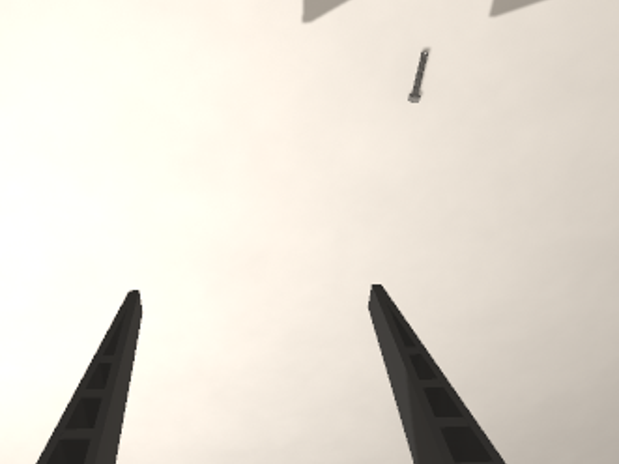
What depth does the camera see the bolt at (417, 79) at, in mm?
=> The bolt at (417, 79) sits about 267 mm away.
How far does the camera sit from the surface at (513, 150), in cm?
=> It's 31.6 cm away.
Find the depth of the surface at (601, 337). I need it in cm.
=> 46.1 cm.
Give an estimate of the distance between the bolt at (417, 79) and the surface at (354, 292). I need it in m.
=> My estimate is 0.170 m.
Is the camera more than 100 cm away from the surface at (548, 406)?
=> No
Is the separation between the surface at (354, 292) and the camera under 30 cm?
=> No
